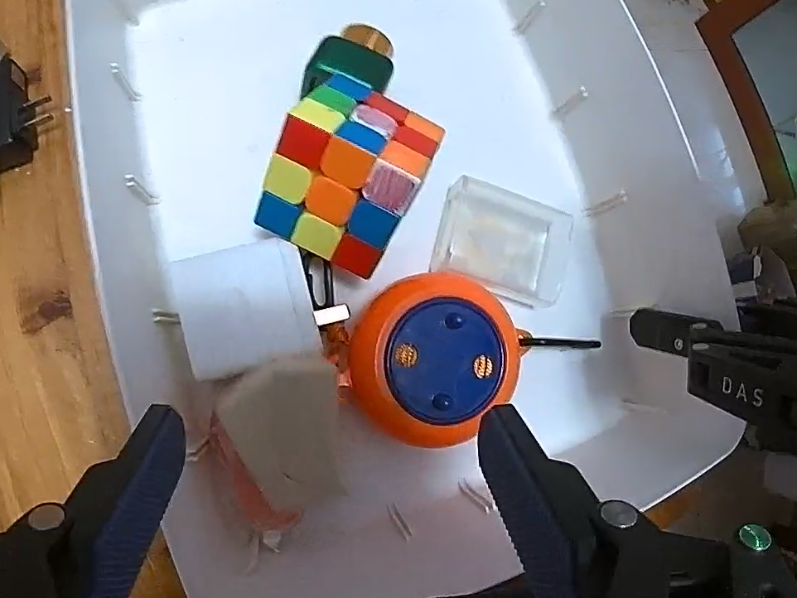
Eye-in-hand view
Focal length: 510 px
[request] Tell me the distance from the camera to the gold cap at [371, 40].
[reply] Measured from the camera, the gold cap at [371, 40] is 23.0 centimeters away.
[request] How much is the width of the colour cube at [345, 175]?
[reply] The breadth of the colour cube at [345, 175] is about 5.3 centimeters.
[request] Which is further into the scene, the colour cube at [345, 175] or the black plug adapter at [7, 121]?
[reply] Given the colour cube at [345, 175] and the black plug adapter at [7, 121], the farther one from the lens is the black plug adapter.
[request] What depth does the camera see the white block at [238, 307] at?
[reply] The distance from the camera to the white block at [238, 307] is 21.0 centimeters.
